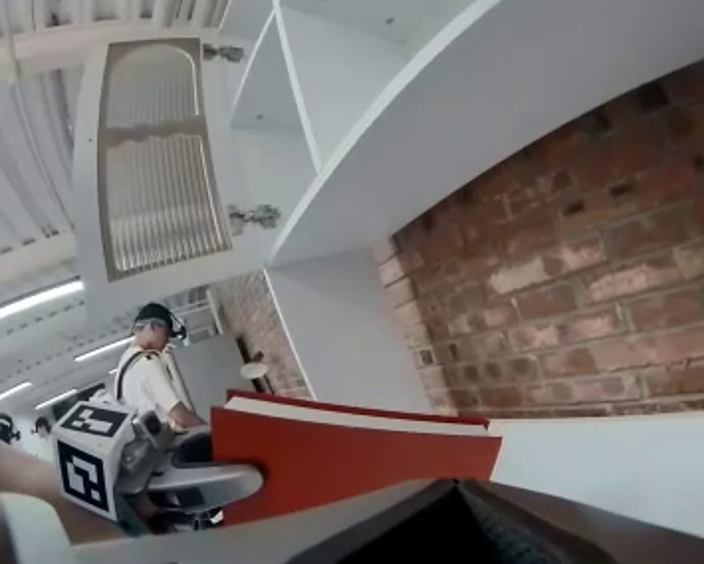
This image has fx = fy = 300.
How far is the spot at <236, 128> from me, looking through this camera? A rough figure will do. approximately 64 cm
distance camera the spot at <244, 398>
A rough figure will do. approximately 26 cm
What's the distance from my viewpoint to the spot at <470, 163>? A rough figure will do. approximately 40 cm
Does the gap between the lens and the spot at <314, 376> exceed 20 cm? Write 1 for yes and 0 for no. 1
